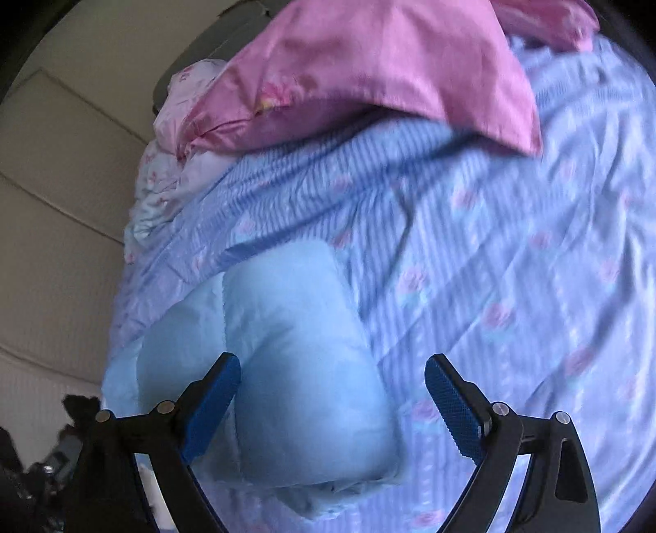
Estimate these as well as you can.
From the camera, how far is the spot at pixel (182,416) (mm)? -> Depth: 63 millimeters.
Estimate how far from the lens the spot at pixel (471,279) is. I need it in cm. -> Its depth is about 13.9 centimeters.
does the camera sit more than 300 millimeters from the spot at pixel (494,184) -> no
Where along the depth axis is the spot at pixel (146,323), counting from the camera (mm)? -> The spot at pixel (146,323) sits about 339 millimeters away.
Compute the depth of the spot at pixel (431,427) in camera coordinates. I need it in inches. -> About 4.8 inches from the camera.
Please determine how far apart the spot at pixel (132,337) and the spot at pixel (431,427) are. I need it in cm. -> 51.4 centimeters
